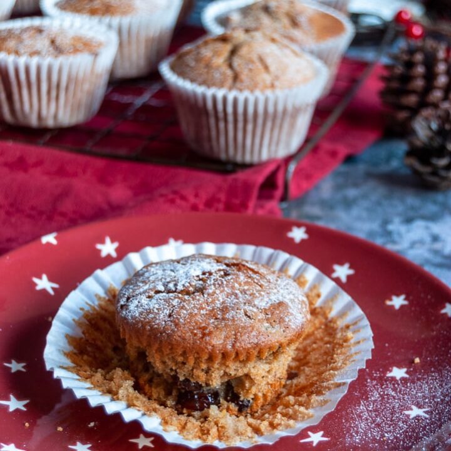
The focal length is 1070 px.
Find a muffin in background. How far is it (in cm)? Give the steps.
Location: (245, 94)
Opposite edges: (170, 88), (316, 101)
Size in the image = sqrt((316 - 170)^2 + (101 - 88)^2) = 147 px
Physical size: about 7.2 cm
Depth = focal length * physical size / size in the image = 1070 * 7.2 / 147 = 52.4 cm
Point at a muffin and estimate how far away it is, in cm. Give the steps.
Location: (212, 331)
Opposite edges: (118, 324), (302, 335)
Size in the image = sqrt((302 - 118)^2 + (335 - 324)^2) = 184 px
Physical size: about 6.0 cm
Depth = focal length * physical size / size in the image = 1070 * 6.0 / 184 = 34.9 cm
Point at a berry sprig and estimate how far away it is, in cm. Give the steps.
Location: (409, 25)
Opposite edges: (398, 11), (421, 38)
Size in the image = sqrt((421 - 398)^2 + (38 - 11)^2) = 35 px
Physical size: about 2.0 cm
Depth = focal length * physical size / size in the image = 1070 * 2.0 / 35 = 61.1 cm
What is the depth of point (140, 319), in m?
0.34
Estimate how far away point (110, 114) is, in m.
0.59
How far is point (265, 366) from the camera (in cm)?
34.4
